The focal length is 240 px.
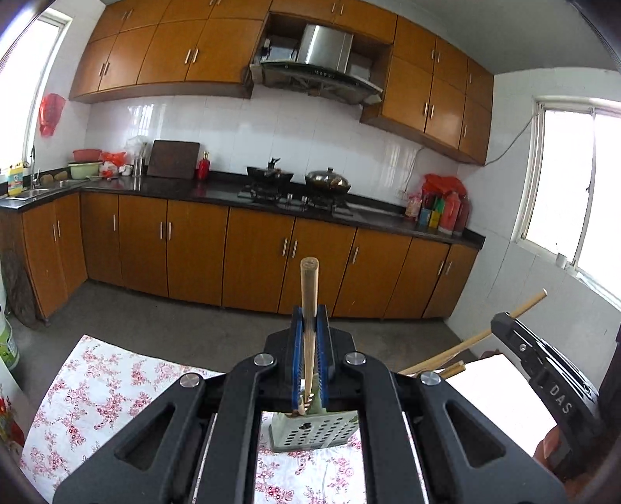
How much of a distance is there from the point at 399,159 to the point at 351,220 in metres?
0.92

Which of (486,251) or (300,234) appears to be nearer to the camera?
(300,234)

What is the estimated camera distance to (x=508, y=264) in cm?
131.2

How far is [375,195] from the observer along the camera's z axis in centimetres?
190.7

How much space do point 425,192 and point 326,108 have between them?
3.506 feet

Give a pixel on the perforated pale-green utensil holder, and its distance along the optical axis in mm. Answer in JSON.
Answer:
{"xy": [310, 432], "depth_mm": 250}

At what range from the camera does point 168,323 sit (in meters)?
1.22

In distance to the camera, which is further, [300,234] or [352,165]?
[352,165]

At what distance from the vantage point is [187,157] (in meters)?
1.51

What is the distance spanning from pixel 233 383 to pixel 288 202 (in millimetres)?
1369

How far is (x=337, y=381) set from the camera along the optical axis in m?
0.07

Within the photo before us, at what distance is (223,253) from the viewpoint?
131.5 centimetres

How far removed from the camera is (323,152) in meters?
1.72

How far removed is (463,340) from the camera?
5.347 ft

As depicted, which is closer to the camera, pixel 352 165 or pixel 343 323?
pixel 343 323

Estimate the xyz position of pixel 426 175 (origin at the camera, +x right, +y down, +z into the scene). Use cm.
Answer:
(102.8, -68.1, 188.3)

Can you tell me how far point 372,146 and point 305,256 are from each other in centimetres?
108.0

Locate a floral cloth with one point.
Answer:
(96, 388)

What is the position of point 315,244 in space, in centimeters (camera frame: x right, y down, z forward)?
(2.8, -4.3, 138.4)

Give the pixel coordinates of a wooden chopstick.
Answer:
(309,294)
